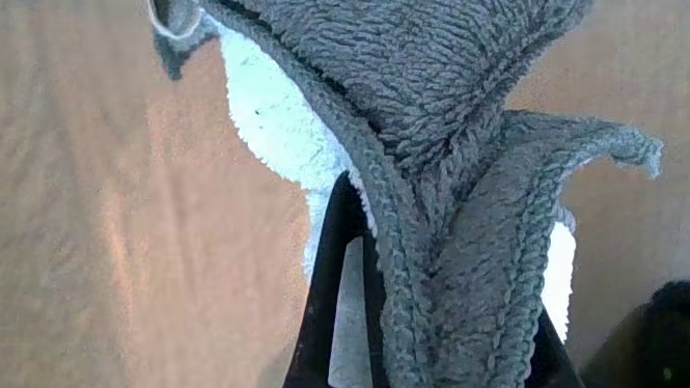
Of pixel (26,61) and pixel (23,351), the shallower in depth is pixel (26,61).
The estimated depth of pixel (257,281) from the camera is 523mm.
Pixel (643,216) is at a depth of 518mm.
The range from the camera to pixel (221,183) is 481mm.
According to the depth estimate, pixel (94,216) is 481mm from the camera.
